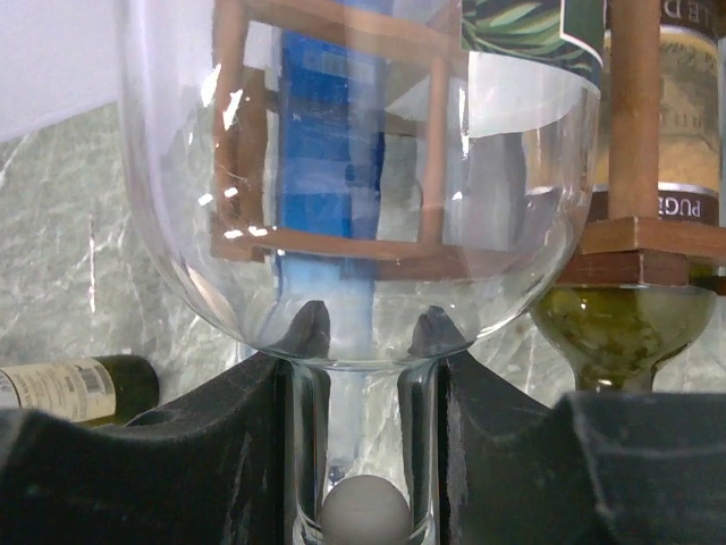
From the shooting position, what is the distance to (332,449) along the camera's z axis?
107mm

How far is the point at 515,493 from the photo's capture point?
5.0cm

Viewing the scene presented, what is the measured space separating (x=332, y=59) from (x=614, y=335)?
157 millimetres

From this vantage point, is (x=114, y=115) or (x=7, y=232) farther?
(x=7, y=232)

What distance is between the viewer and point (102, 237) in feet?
1.764

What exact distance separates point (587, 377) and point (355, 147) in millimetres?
159

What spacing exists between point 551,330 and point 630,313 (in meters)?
0.033

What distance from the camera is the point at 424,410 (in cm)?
10.7

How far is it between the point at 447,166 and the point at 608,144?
78mm

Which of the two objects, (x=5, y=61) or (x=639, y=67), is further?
(x=5, y=61)

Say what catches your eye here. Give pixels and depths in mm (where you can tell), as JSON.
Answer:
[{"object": "clear glass bottle", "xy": [357, 170]}, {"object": "rack", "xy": [640, 244], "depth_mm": 121}]

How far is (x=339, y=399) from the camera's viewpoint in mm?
106

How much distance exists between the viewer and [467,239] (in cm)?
9.2

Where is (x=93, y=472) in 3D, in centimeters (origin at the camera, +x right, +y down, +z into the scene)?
(-2.4, 1.8, 4.5)

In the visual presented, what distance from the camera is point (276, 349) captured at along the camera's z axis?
3.92 inches

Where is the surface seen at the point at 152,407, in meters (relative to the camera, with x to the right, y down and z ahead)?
(-0.201, 0.129, 0.483)

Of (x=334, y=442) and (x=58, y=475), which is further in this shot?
(x=334, y=442)

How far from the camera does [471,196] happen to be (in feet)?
0.293
